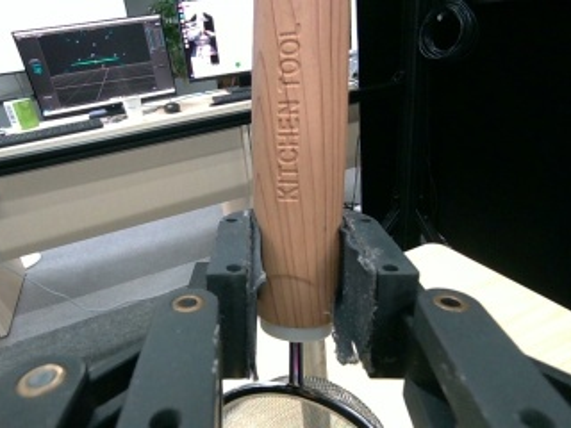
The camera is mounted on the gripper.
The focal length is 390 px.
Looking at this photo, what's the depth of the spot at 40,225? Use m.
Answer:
1.527m
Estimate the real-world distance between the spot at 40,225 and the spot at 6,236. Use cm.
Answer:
13.1cm
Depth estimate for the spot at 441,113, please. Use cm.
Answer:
153.1cm
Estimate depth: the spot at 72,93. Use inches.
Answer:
69.2in
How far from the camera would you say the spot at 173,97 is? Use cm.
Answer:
199.8cm
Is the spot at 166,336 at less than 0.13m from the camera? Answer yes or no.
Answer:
yes
